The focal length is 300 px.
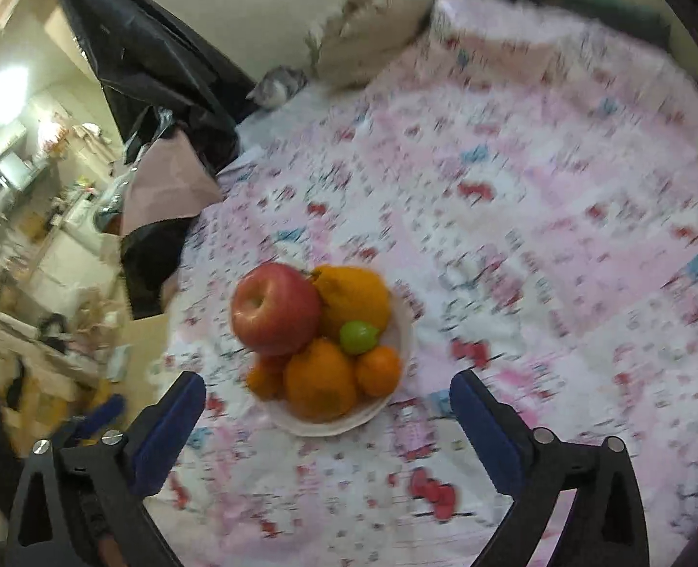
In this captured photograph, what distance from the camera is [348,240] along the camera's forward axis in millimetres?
432

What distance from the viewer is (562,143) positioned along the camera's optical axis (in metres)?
0.334

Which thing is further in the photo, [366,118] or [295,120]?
[295,120]

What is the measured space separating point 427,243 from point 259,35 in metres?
1.418

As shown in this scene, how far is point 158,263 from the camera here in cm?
53.9

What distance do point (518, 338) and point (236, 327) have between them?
10.29 inches

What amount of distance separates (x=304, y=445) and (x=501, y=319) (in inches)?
9.53

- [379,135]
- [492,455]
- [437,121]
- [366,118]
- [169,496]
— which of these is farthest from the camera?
[366,118]

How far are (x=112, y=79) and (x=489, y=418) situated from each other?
1127 mm

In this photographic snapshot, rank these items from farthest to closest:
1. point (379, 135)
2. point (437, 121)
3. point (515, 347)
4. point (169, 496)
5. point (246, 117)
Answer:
point (246, 117), point (379, 135), point (437, 121), point (169, 496), point (515, 347)

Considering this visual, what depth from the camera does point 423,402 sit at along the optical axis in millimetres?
264

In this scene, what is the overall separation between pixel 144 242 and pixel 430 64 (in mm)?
777

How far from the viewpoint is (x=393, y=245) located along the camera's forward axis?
391 millimetres

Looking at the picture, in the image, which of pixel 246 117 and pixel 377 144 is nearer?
pixel 377 144

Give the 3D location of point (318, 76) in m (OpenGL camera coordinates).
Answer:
(-0.092, 0.730, -0.866)

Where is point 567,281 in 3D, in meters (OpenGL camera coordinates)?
(0.224, 0.003, -0.246)

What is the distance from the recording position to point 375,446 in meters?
0.258

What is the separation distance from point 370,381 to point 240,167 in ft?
2.453

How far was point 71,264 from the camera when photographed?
1711 millimetres

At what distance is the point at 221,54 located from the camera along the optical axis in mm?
1015

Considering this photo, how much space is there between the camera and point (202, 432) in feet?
1.075

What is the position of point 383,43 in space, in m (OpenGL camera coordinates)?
(0.111, 0.664, -0.629)
